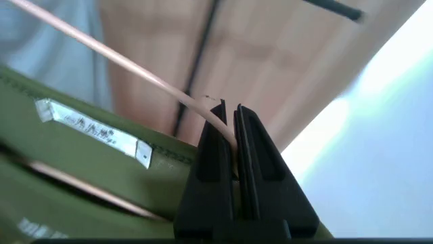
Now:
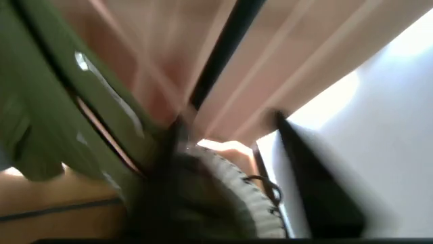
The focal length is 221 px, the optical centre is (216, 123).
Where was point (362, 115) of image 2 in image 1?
[348, 139]
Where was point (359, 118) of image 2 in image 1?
[346, 142]
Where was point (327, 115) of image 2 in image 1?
[321, 142]
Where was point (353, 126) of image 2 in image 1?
[342, 149]
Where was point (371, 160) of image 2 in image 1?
[358, 180]
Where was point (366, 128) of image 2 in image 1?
[352, 150]
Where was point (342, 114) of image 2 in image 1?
[333, 140]
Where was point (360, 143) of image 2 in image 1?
[349, 164]
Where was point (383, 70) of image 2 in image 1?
[361, 100]
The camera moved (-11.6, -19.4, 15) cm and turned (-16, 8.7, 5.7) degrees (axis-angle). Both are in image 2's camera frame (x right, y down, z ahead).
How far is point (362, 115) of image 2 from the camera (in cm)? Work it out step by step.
In image 1: (348, 139)
Lens distortion: small
With the camera's turn undone = (348, 139) rotated by (16, -8.7, -5.7) degrees = (306, 67)
Disparity in x = 306 - 362 = -56 px
Pixels from centre = 306 - 216 = 90 px
Depth = (focal length × move right - pixels from centre × move ahead) / disparity = (221 × (-11.6) - 90 × 15) / (-56) = (-2563.6 - 1350) / (-56) = -3913.6 / (-56) = 69.9 cm
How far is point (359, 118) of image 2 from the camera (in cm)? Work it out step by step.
In image 1: (346, 142)
Lens distortion: small
With the camera's turn undone = (346, 142) rotated by (16, -8.7, -5.7) degrees = (305, 70)
Disparity in x = 305 - 359 = -54 px
Pixels from centre = 305 - 216 = 89 px
Depth = (focal length × move right - pixels from centre × move ahead) / disparity = (221 × (-11.6) - 89 × 15) / (-54) = (-2563.6 - 1335) / (-54) = -3898.6 / (-54) = 72.2 cm
